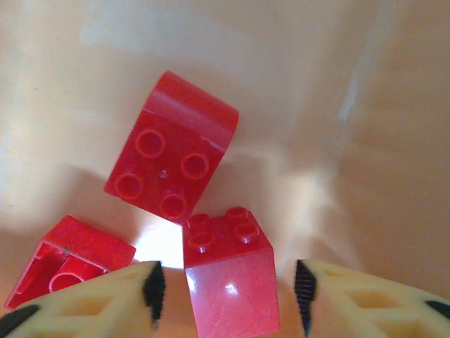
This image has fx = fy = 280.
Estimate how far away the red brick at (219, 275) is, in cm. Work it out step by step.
Actual size ~ 3.1 cm
Edge pixels: (187, 280), (274, 268)
Apparent size = sqrt((274 - 187)**2 + (280 - 268)**2) = 88 px
Depth = focal length * actual size / apparent size = 280 * 3.1 / 88 = 9.9 cm
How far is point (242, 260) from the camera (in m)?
0.096
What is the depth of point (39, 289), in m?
0.102
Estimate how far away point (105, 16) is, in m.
0.098
